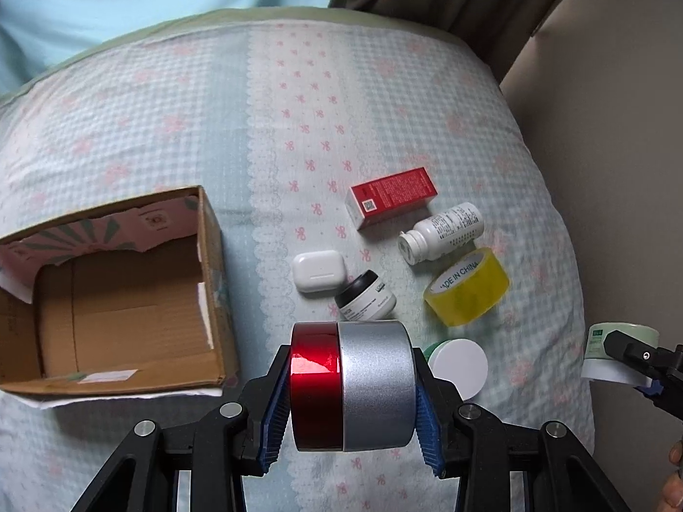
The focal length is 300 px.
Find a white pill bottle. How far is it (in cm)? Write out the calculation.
Location: (441, 232)
Edge pixels: (432, 215), (450, 253)
Size in the image = sqrt((450 - 432)^2 + (253 - 215)^2) = 42 px
Physical size ≈ 4.9 cm
Depth = focal length * physical size / size in the image = 300 * 4.9 / 42 = 35.0 cm
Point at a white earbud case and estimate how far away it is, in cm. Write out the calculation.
Location: (317, 270)
Edge pixels: (292, 275), (346, 269)
Size in the image = sqrt((346 - 292)^2 + (275 - 269)^2) = 54 px
Physical size ≈ 6.0 cm
Depth = focal length * physical size / size in the image = 300 * 6.0 / 54 = 33.3 cm
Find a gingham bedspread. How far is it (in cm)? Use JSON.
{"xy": [156, 128], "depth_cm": 32.1}
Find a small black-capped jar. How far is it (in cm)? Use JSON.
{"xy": [365, 297], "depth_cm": 29.4}
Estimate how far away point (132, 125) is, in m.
0.313
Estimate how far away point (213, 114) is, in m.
0.345
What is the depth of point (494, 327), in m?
0.366
